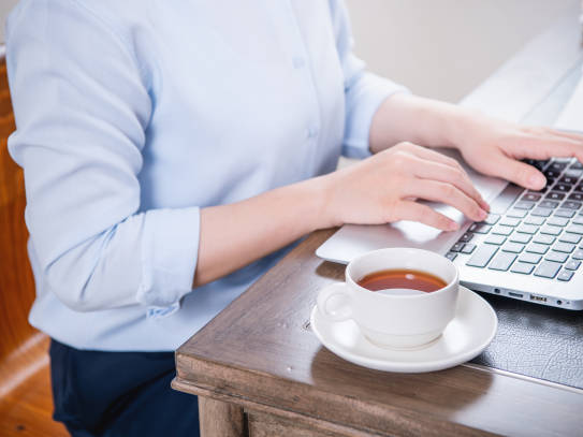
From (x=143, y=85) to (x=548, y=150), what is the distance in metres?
0.51

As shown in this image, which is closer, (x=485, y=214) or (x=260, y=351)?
(x=260, y=351)

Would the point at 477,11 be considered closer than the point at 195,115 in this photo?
No

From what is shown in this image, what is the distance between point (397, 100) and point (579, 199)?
0.42 meters

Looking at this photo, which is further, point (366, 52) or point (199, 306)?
point (366, 52)

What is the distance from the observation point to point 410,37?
8.58 feet

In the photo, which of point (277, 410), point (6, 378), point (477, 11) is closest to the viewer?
point (277, 410)

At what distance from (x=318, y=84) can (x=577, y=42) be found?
0.76 m

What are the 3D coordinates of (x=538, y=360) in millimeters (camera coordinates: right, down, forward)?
(194, 111, 544)

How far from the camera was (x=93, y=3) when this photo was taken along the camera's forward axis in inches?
30.4

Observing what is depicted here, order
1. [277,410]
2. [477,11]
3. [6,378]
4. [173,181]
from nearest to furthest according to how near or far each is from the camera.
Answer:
[277,410] < [173,181] < [6,378] < [477,11]

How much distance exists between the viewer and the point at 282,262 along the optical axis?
0.72m

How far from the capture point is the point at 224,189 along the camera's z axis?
917 millimetres

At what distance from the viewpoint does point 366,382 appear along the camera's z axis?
0.53 metres

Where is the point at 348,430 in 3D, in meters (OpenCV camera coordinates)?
(0.04, 0.16, 0.52)

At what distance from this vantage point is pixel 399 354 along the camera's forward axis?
0.54m

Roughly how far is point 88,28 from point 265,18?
0.87 ft

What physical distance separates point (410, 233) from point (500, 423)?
0.30m

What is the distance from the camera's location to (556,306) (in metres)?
0.60

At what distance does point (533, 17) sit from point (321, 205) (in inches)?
73.5

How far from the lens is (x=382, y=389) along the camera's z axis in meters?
0.52

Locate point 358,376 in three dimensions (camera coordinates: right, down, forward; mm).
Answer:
(51, 121, 533)

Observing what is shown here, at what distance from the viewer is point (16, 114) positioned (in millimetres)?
787
